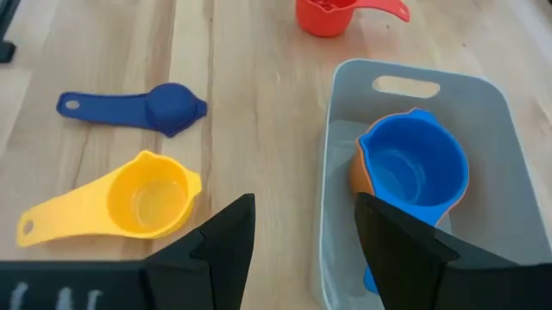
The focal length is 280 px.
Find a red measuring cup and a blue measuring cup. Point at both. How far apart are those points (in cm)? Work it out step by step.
Red measuring cup: pixel (324, 15), depth ≈ 30.6 cm
Blue measuring cup: pixel (409, 167), depth ≈ 24.7 cm
Offset across the image ≈ 17.7 cm
Depth offset = 30.6 - 24.7 = 5.9 cm
Total distance = √(offset across the image² + depth offset²) = √(17.7² + 5.9²) = 18.7 cm
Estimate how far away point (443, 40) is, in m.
0.35
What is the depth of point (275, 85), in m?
0.30
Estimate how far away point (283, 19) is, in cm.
34.9
